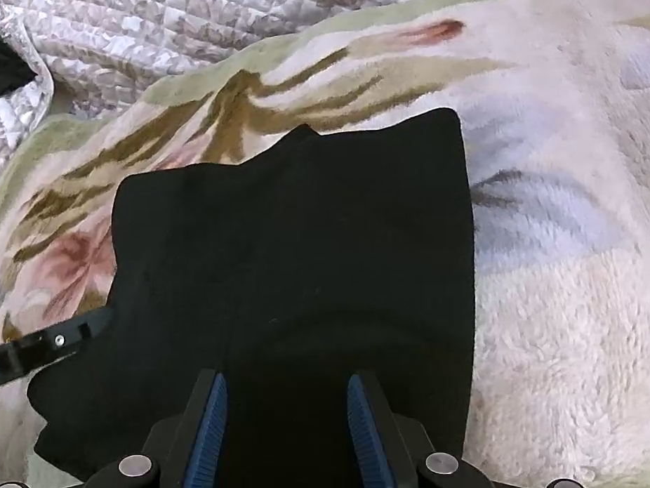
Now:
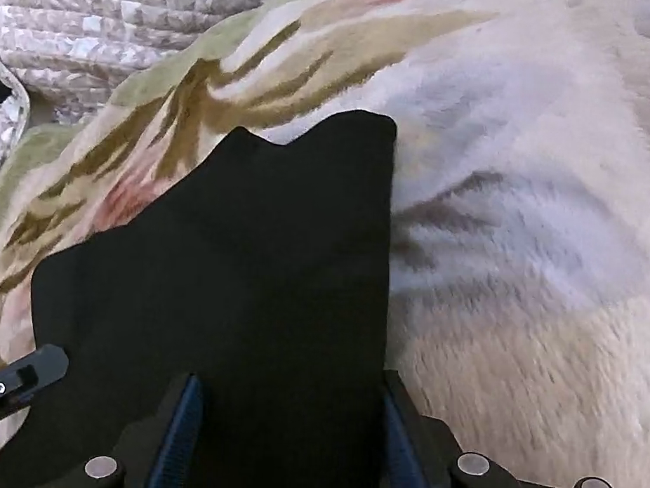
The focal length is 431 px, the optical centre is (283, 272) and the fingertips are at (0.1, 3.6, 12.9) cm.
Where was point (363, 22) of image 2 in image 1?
[407, 57]
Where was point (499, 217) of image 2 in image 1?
[522, 198]
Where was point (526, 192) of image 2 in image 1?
[540, 184]
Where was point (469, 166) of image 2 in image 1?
[497, 167]
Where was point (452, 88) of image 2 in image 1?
[483, 114]
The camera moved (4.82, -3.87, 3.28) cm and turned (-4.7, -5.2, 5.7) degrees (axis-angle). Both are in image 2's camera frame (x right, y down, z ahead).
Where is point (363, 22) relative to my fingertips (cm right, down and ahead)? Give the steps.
Same point in image 1: (407, 57)
Lens distortion: too large to triangulate
Depth ≈ 21.0 cm
Right of the camera ≈ 4.5 cm
Down from the camera ≈ -14.0 cm
Offset = (right, down, depth) - fingertips = (4.5, -14.0, 21.0) - (0.1, 3.6, 12.9) = (4.4, -17.6, 8.1) cm
Between the fingers? no
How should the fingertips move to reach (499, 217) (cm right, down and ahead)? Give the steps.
Same point in image 1: (522, 198)
Lens distortion: too large to triangulate
Depth ≈ 11.9 cm
Right of the camera ≈ 6.6 cm
Down from the camera ≈ -1.7 cm
Offset = (right, down, depth) - fingertips = (6.6, -1.7, 11.9) - (0.1, 3.6, 12.9) = (6.5, -5.3, -1.0) cm
Between the fingers? no
